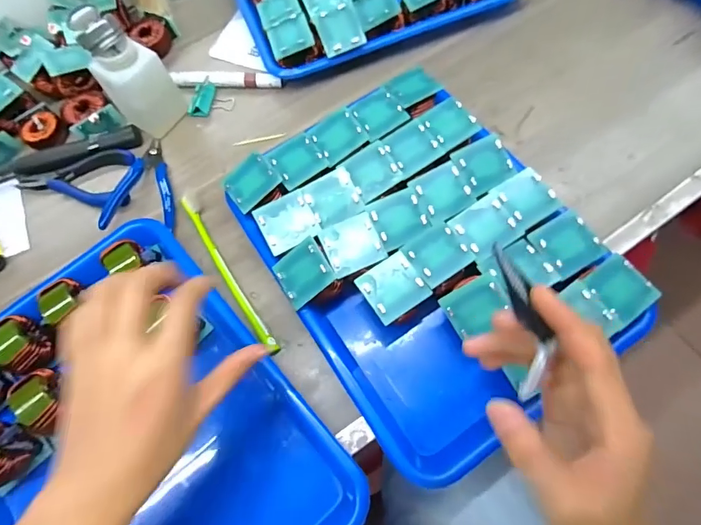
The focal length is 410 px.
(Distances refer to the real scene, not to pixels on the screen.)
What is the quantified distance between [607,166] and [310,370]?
0.361 metres

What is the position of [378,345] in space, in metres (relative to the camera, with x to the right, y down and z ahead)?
(0.024, 0.072, 0.361)

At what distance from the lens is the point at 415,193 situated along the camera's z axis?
1.187 feet

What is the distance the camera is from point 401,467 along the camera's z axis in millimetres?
306

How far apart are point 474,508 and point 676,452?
63.97 inches

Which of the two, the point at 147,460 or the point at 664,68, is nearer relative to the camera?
the point at 147,460

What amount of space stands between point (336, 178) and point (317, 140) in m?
0.048

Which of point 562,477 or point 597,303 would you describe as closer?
point 562,477

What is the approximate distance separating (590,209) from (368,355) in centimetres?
25.6

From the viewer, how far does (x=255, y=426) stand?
0.351m

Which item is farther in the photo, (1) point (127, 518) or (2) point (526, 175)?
(2) point (526, 175)

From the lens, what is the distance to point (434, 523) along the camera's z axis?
379 millimetres

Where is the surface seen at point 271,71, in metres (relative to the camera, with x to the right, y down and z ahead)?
(-0.089, -0.215, 0.468)

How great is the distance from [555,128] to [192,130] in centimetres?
40.2

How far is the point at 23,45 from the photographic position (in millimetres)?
456

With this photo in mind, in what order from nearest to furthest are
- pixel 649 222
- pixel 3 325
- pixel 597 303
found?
pixel 597 303 < pixel 3 325 < pixel 649 222

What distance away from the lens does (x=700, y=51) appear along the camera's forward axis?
0.483 m

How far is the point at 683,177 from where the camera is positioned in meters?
0.412

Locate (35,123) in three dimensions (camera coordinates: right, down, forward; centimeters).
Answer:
(-35.5, -15.6, 46.7)

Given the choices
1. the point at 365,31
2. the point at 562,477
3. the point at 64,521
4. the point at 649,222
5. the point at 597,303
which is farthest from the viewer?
the point at 365,31

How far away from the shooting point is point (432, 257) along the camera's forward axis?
1.117ft

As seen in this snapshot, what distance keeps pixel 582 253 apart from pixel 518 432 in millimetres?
200

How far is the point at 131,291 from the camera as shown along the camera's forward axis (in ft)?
0.759
